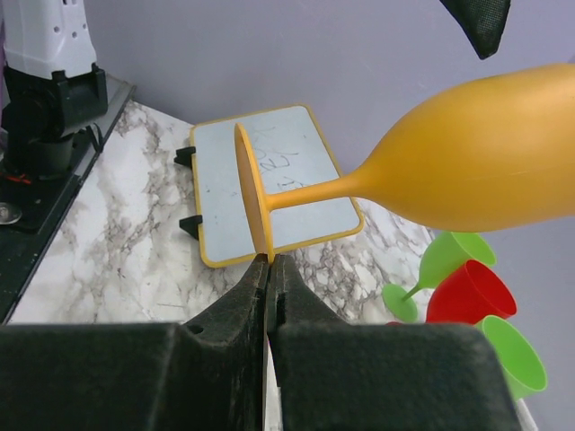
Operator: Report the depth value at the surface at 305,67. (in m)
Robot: ~0.66 metres.
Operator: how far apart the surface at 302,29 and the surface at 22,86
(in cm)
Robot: ~44 centimetres.
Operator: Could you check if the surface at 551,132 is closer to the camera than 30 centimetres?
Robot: Yes.
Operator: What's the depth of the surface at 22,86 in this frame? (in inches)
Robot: ~13 inches.
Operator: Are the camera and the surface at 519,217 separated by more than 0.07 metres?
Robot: Yes.
